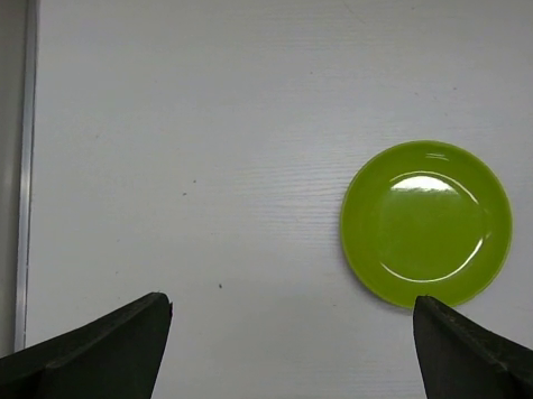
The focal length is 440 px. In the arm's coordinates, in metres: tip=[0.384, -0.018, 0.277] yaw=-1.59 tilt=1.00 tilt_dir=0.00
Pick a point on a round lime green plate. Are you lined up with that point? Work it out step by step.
Round lime green plate: at (426, 217)
Going straight down, the gripper lands at: (311, 304)
Gap right in the image ≈ 0.107 m
Gap up in the image ≈ 0.079 m
Image right, in the arm's axes = (cos(yaw), sin(yaw)) = (cos(-1.59), sin(-1.59)) = (-0.019, -1.000)
Image up, in the arm's axes = (-sin(yaw), cos(yaw)) = (1.000, -0.019)
Move = gap right * image right + gap up * image up = 0.107 * (-0.019, -1.000) + 0.079 * (1.000, -0.019) = (0.077, -0.109) m
New position = tip + move = (0.384, -0.018) + (0.077, -0.109) = (0.461, -0.127) m
Distance to move = sqrt(0.077^2 + (-0.109)^2) = 0.133 m
Lined up (within 0.02 m)? 0.133 >= 0.02, so no
